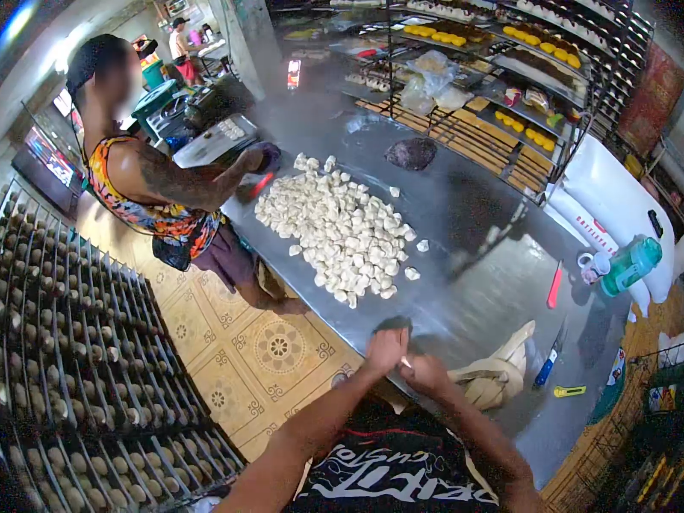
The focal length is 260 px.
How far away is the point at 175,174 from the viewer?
1.758 feet

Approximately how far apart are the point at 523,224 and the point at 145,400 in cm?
176.3

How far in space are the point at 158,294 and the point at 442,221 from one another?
2016 mm

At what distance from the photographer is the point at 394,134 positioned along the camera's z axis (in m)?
1.00

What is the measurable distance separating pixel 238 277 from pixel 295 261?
334 mm

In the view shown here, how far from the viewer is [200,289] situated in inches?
66.47

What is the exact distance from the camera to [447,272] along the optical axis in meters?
0.71

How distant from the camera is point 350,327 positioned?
71.0cm

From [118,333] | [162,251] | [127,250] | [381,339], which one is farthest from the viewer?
[127,250]

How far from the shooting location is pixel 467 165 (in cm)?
86.2

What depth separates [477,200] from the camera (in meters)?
0.80

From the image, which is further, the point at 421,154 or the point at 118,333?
the point at 118,333

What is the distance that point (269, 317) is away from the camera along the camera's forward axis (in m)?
1.56

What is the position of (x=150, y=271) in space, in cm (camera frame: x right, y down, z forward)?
(-164.3, 12.7, 180.9)

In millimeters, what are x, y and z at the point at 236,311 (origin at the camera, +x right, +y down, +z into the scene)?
(-683, 357, 1581)

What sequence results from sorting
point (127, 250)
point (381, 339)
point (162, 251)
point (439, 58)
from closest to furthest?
point (381, 339), point (439, 58), point (162, 251), point (127, 250)

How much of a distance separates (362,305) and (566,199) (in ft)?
2.66

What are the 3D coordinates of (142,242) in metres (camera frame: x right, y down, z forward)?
(-1.878, -0.138, 1.951)

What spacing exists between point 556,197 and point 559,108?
12.68 inches

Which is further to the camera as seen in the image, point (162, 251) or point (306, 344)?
point (306, 344)

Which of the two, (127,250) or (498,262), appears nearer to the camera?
(498,262)

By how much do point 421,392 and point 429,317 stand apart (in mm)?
241

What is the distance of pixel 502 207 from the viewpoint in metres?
0.77
